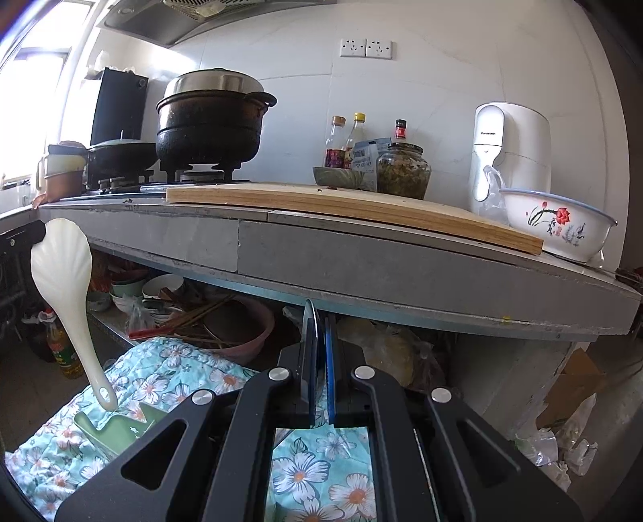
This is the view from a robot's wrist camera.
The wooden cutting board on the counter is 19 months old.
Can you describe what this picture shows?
A black gripper is in front of a kitchen counter with a cutting board, a pot on a stove, bottles, a jar and a white bowl, with floral fabric and stored items below.
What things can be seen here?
Pots, stove, cutting board, bottles, jar, flowered bowl, white appliance, white spoon, floral fabric, wall sockets, gripper
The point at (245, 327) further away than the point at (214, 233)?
Yes.
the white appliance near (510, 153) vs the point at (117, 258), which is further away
The point at (117, 258).
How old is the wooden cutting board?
The wooden cutting board is 19 months old.
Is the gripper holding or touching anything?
The gripper does not appear to be holding anything.
